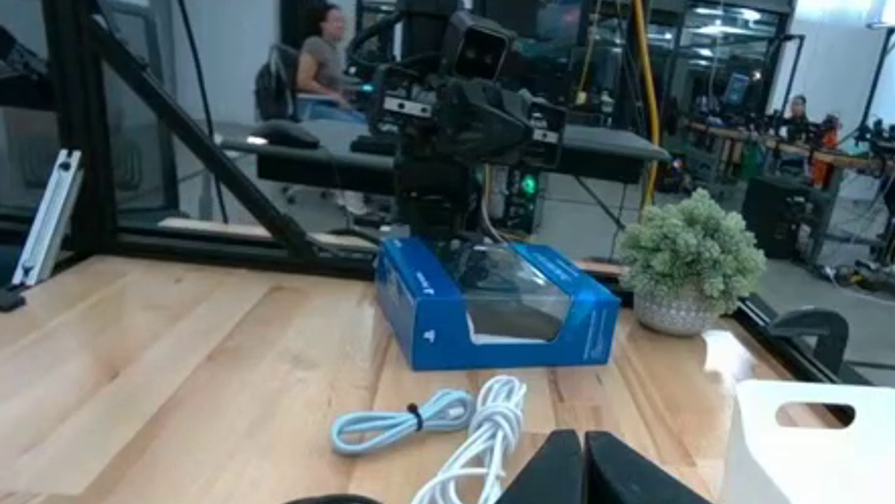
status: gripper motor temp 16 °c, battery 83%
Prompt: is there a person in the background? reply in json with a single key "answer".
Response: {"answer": "yes"}

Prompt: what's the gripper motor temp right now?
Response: the gripper motor temp is 16 °c.

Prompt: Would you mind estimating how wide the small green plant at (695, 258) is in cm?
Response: 12.6 centimeters

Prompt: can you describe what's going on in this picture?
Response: a light wooden table holds a blue box with a clear window, two bundled cables, a plant in a pale pot and a white item with a handle slot. behind it there's black robotic equipment and a workshop-like space with desks. a couple of people are in the background.

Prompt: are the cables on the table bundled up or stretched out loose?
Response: they're bundled up.

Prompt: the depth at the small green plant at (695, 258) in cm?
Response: 63.8 centimeters

